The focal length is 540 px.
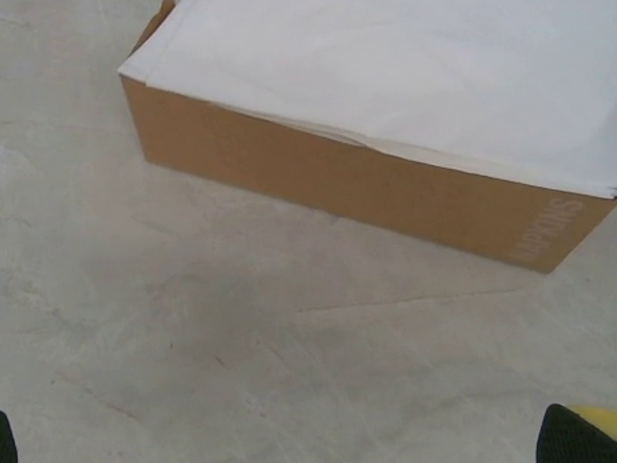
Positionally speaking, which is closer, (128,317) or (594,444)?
(594,444)

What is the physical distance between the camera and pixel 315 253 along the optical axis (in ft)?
0.81

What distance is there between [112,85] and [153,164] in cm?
6.7

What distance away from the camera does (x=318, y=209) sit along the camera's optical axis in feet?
0.85

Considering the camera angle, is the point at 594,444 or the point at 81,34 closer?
the point at 594,444

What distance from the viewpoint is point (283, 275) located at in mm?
242

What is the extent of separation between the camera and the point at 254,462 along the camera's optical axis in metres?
0.20

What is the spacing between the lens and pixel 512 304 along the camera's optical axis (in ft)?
0.79

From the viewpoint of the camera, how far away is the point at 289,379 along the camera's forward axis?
0.22 m

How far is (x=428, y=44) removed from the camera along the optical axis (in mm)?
234

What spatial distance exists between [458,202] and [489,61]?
0.06 m

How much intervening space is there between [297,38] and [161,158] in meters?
0.09

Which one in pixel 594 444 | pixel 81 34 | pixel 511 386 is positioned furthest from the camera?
pixel 81 34

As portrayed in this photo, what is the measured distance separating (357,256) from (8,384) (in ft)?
0.52

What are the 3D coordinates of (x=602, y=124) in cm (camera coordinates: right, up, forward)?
(11.5, 4.2, 21.6)

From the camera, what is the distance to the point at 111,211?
254 mm

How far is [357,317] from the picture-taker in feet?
0.77

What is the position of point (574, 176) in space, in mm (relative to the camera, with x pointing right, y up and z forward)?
(97, 20, 201)

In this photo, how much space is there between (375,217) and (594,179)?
89 mm

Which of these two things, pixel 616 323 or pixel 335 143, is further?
pixel 616 323

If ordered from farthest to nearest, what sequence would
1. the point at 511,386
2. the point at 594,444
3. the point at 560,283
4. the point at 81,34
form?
the point at 81,34 > the point at 560,283 > the point at 511,386 > the point at 594,444

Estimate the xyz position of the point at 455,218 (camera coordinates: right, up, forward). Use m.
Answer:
(0.062, 0.005, 0.233)

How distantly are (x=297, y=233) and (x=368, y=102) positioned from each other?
0.07 metres
